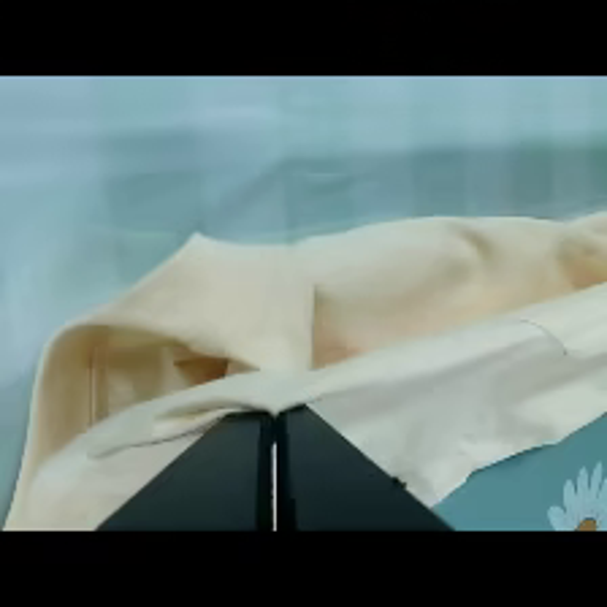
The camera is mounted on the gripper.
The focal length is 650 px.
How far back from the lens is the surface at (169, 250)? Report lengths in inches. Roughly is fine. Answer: In this image, the depth of the surface at (169, 250) is roughly 10 in.
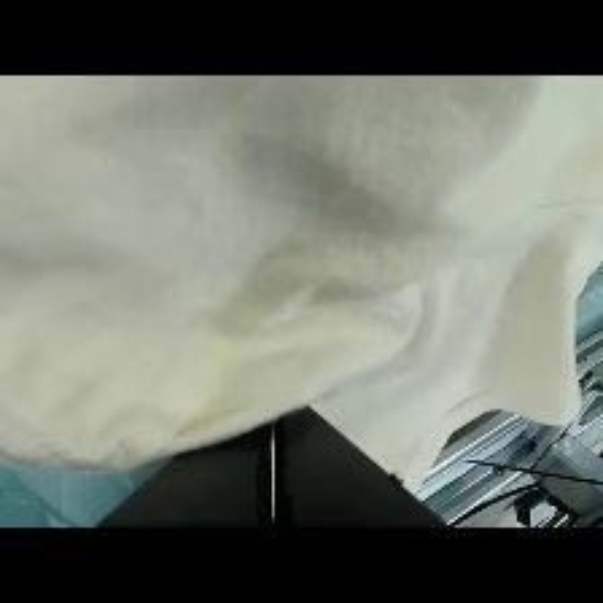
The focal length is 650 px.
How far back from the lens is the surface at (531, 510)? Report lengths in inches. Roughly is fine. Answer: In this image, the depth of the surface at (531, 510) is roughly 17 in.
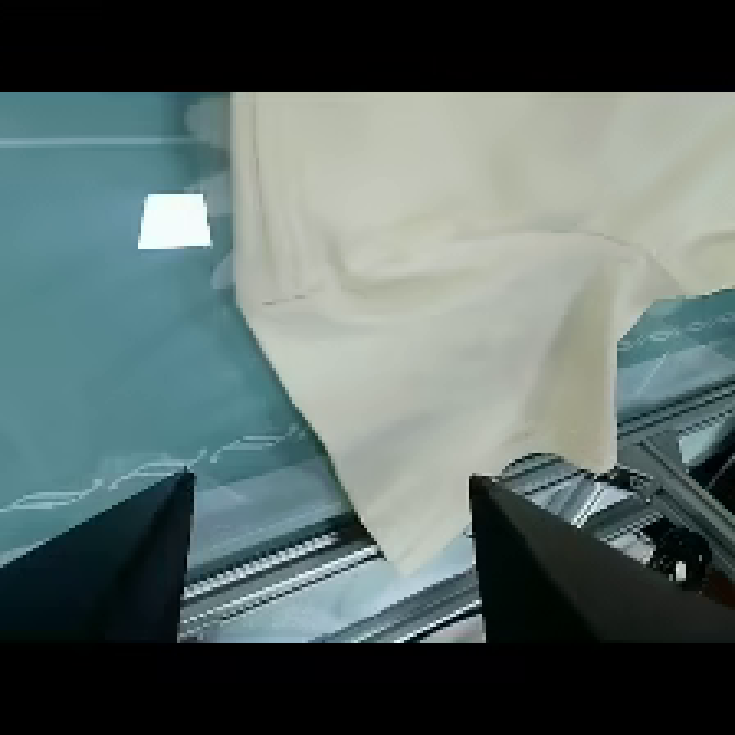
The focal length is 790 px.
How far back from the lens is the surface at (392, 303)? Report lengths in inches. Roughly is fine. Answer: In this image, the depth of the surface at (392, 303) is roughly 10 in.
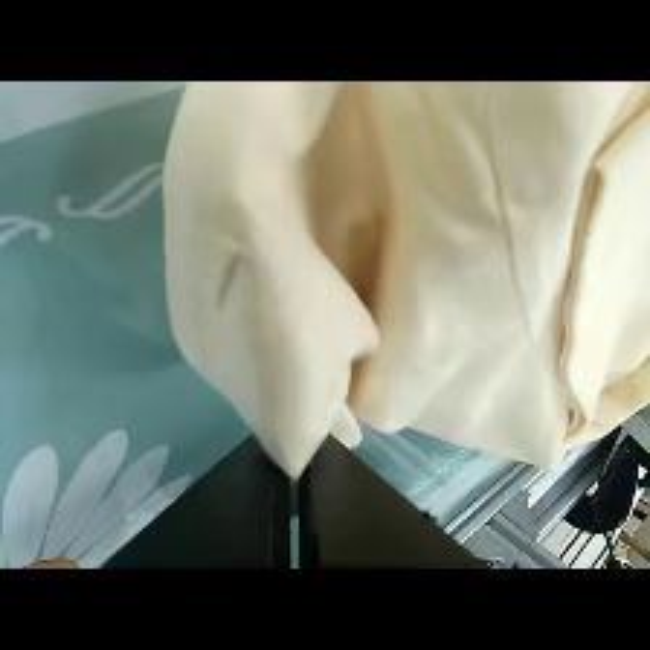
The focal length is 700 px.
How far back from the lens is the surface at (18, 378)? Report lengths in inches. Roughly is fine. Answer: In this image, the depth of the surface at (18, 378) is roughly 6 in.
